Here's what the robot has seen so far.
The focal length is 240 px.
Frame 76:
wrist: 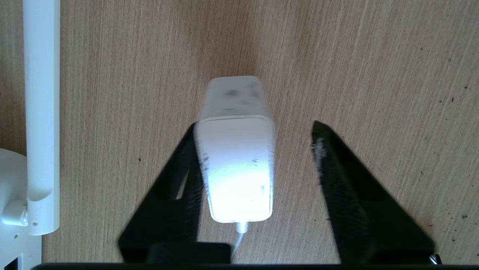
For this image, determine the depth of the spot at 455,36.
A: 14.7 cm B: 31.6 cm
A: 14.7 cm
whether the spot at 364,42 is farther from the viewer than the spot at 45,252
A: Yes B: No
B: No
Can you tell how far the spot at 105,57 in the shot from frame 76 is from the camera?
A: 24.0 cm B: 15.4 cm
B: 15.4 cm
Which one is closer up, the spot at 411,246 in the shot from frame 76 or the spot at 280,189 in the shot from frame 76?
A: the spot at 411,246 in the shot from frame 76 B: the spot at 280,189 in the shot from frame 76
A: the spot at 411,246 in the shot from frame 76
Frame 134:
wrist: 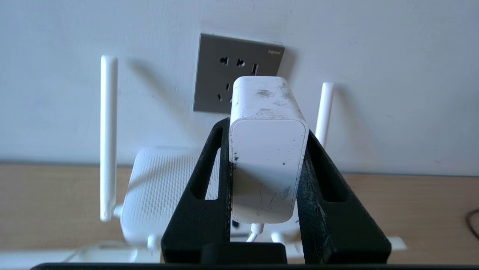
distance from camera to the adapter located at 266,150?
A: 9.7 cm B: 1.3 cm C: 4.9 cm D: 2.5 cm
A: 9.7 cm
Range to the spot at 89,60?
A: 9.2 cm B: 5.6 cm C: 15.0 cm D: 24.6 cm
D: 24.6 cm
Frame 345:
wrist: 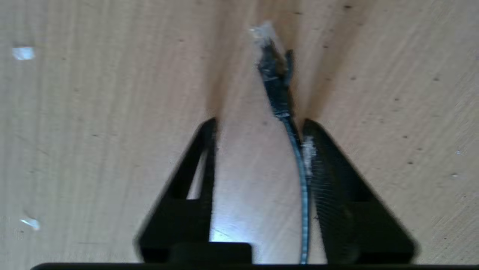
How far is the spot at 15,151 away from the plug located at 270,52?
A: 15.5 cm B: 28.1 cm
A: 15.5 cm
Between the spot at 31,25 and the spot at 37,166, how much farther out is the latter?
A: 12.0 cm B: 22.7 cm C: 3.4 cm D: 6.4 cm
C: 3.4 cm
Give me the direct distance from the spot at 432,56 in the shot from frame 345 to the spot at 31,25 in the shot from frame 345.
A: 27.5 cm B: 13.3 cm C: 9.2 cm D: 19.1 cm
D: 19.1 cm
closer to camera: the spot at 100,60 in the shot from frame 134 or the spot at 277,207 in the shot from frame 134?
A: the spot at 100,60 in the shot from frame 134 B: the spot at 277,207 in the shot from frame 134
B: the spot at 277,207 in the shot from frame 134
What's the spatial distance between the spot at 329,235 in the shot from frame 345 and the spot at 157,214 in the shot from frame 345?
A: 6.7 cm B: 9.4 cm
A: 6.7 cm
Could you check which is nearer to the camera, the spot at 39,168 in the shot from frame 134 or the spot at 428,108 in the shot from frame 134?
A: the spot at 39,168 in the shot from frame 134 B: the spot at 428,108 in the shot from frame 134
A: the spot at 39,168 in the shot from frame 134
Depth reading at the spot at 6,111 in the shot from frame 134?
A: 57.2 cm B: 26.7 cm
B: 26.7 cm
